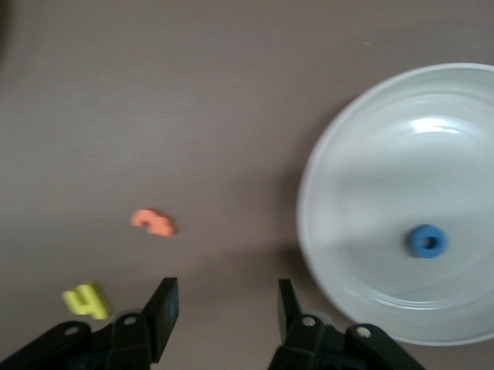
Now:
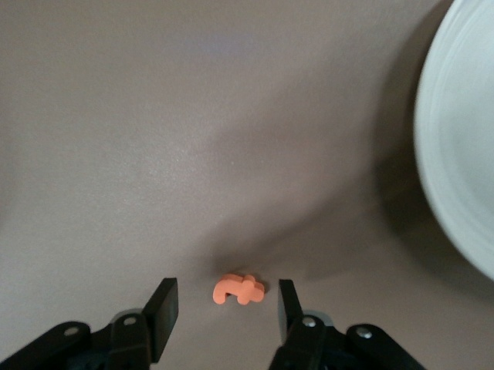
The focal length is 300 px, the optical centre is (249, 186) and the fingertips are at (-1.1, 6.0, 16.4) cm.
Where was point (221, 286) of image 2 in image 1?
[140, 213]
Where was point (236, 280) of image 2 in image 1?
[154, 213]
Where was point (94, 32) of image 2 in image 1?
out of view
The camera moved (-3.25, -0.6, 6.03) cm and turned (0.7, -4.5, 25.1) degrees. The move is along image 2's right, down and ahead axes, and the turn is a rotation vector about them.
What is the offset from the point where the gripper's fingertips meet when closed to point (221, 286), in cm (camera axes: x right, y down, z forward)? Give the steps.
In image 1: (140, 213)
Lens distortion: small
Corrected for the turn = (140, 213) rotated by (-0.7, 4.5, -25.1) degrees = (187, 254)
Parallax in x = 187 - 221 = -34 px
Pixels from centre = 187 - 249 = -62 px
Depth = (focal length * move right - pixels from centre * move ahead) / parallax = (300 * (-3.25) - (-62) * 6.03) / (-34) = (-975 - (-373.86)) / (-34) = -601.14 / (-34) = 17.7 cm
Right of the camera = (x - centre x) * depth / focal length = (221 - 249) * 17.7 / 300 = -1.7 cm
Down from the camera = (y - centre y) * depth / focal length = (286 - 186) * 17.7 / 300 = 5.9 cm
From the fingertips = (right, down, depth) - fingertips = (-1.7, 5.9, 17.7) - (-1.1, 6.0, 16.4) = (-0.6, -0.1, 1.3) cm
Between the fingers? maybe
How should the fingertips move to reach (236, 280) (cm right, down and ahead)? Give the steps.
In image 1: (154, 213)
Lens distortion: small
Corrected for the turn = (154, 213) rotated by (-0.7, 4.5, -25.1) degrees = (199, 248)
Parallax in x = 199 - 236 = -37 px
Pixels from centre = 199 - 249 = -50 px
Depth = (focal length * move right - pixels from centre * move ahead) / parallax = (300 * (-3.25) - (-50) * 6.03) / (-37) = (-975 - (-301.5)) / (-37) = -673.5 / (-37) = 18.2 cm
Right of the camera = (x - centre x) * depth / focal length = (236 - 249) * 18.2 / 300 = -0.8 cm
Down from the camera = (y - centre y) * depth / focal length = (280 - 186) * 18.2 / 300 = 5.7 cm
From the fingertips = (right, down, depth) - fingertips = (-0.8, 5.7, 18.2) - (-1.1, 6.0, 16.4) = (0.3, -0.3, 1.8) cm
Between the fingers? no
